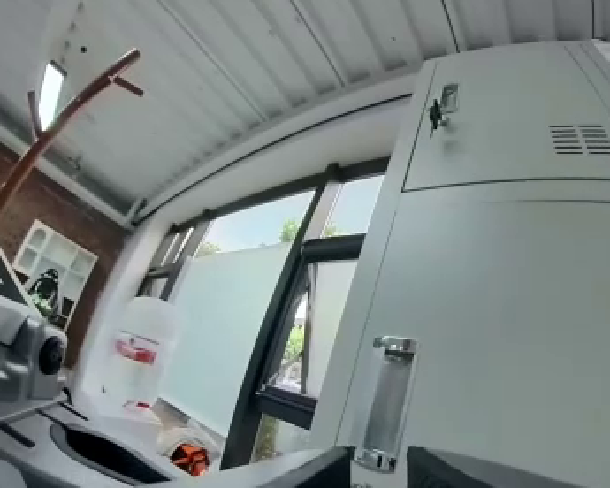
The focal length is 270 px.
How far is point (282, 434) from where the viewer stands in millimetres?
1175

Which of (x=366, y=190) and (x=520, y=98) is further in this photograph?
(x=366, y=190)

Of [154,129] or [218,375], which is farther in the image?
[154,129]

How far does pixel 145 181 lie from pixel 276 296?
305.6 cm

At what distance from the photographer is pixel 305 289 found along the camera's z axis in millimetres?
1488

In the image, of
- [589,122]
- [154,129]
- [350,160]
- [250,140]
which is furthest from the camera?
[154,129]

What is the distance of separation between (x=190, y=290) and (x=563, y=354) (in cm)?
262.9

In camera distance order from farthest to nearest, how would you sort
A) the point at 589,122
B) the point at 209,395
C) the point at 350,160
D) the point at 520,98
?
the point at 350,160 > the point at 209,395 > the point at 520,98 > the point at 589,122

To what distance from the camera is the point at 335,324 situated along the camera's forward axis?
130.5 cm

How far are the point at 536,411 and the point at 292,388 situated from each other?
135.0 cm

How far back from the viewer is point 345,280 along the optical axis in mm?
1403

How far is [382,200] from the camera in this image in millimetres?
316

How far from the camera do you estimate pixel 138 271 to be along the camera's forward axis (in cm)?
327.3

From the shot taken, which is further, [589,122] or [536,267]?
[589,122]

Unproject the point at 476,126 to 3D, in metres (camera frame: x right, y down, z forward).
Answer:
(0.210, -0.167, 0.303)

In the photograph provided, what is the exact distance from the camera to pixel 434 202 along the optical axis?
266 millimetres

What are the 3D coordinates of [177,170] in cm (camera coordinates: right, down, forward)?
(-146.0, -86.7, 315.0)

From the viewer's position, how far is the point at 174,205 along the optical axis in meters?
3.257

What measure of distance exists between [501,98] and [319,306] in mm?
1271

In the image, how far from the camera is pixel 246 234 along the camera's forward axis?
234.8 cm

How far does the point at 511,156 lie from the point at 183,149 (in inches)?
121.16

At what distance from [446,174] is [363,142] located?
4.997ft

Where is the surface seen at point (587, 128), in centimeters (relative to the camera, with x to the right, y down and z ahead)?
(30.3, -16.2, 20.1)
